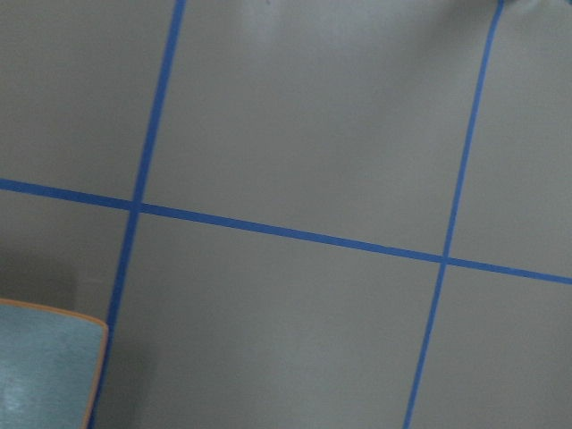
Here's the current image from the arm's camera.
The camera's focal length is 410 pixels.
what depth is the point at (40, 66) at Estimated at 38.8 cm.
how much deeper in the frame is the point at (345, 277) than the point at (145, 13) Around 10.2 cm, I think.
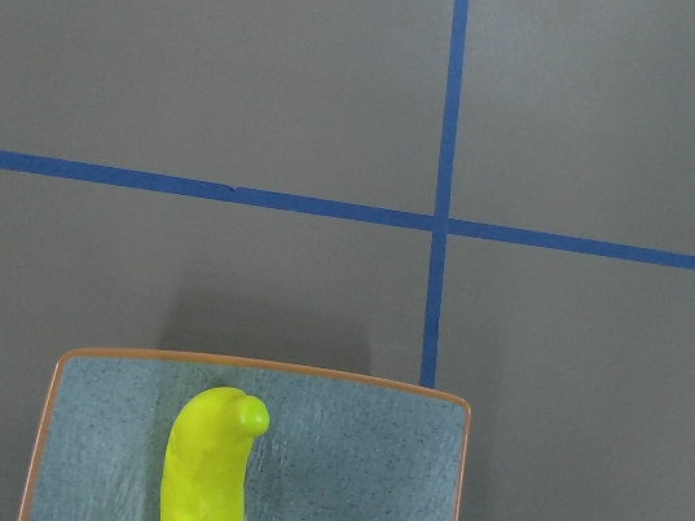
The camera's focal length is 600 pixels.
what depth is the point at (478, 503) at Estimated at 39.1 cm.
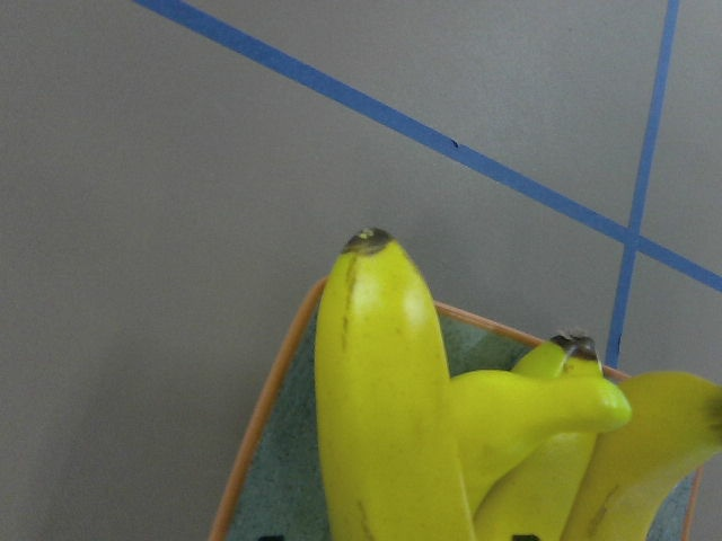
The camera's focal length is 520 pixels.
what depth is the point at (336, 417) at Estimated at 14.3 cm.
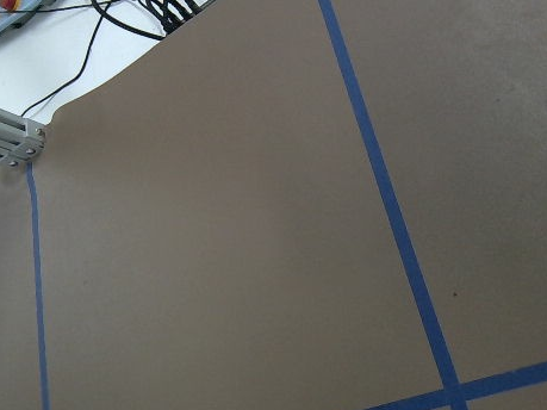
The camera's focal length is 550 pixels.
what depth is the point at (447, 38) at Estimated at 39.4 cm.
